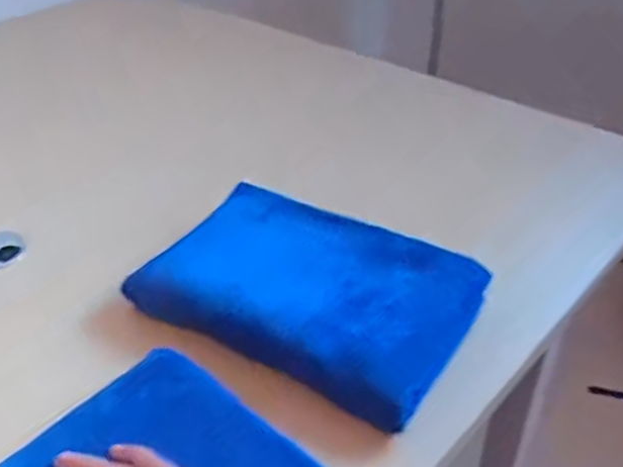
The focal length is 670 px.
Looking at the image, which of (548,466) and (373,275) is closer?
(373,275)

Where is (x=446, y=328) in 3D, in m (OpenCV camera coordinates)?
(0.117, 0.082, 0.585)

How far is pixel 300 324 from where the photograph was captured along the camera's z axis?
1.872 ft

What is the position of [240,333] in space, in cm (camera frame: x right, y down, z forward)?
(-6.2, 8.7, 58.4)

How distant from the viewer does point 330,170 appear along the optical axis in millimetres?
1350

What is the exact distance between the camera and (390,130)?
120.2 centimetres

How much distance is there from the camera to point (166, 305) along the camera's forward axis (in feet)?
2.040

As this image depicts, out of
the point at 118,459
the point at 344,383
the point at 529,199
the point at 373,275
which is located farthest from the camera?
the point at 529,199

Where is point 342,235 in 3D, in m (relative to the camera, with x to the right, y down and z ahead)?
(0.032, 0.001, 0.685)

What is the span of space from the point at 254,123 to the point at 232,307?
90.4 centimetres

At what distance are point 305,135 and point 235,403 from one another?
0.929m

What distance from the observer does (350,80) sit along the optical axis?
127.6 cm

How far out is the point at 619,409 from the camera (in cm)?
174.6

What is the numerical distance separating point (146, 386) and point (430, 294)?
0.266 meters

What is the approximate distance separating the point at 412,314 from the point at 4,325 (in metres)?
0.408

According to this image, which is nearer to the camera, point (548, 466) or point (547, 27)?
point (547, 27)

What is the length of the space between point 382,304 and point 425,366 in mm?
75

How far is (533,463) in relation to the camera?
3.934ft

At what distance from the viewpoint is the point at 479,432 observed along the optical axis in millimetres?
1096

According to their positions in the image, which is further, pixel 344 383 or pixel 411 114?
pixel 411 114

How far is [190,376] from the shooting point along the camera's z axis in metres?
0.525

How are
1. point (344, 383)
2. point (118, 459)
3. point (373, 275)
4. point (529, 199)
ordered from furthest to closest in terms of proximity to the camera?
point (529, 199) > point (373, 275) > point (344, 383) > point (118, 459)

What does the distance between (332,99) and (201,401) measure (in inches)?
35.85
